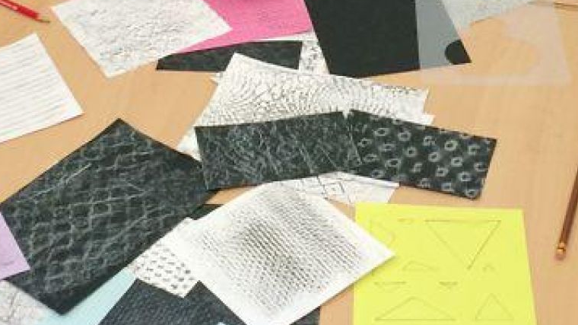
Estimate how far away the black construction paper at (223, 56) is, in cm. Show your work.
Endpoints: (158, 61), (301, 53)
True size ≈ 16.9 cm
Size in pixels = √((301 - 158)² + (61 - 53)²) = 143 px
Focal length ≈ 1150 px
Distance from the camera = focal length × true size / size in pixels = 1150 × 16.9 / 143 = 135.9 cm
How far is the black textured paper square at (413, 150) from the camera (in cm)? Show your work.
Endpoints: (349, 131), (492, 160)
True size ≈ 15.6 cm
Size in pixels = √((492 - 349)² + (160 - 131)²) = 146 px
Distance from the camera = focal length × true size / size in pixels = 1150 × 15.6 / 146 = 122.9 cm
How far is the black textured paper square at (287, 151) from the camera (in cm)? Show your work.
Endpoints: (199, 160), (353, 140)
True size ≈ 16.6 cm
Size in pixels = √((353 - 199)² + (160 - 140)²) = 155 px
Distance from the camera = focal length × true size / size in pixels = 1150 × 16.6 / 155 = 123.2 cm
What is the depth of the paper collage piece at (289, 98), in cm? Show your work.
Endpoints: (177, 147), (427, 112)
True size ≈ 28.4 cm
Size in pixels = √((427 - 177)² + (147 - 112)²) = 252 px
Distance from the camera = focal length × true size / size in pixels = 1150 × 28.4 / 252 = 129.6 cm
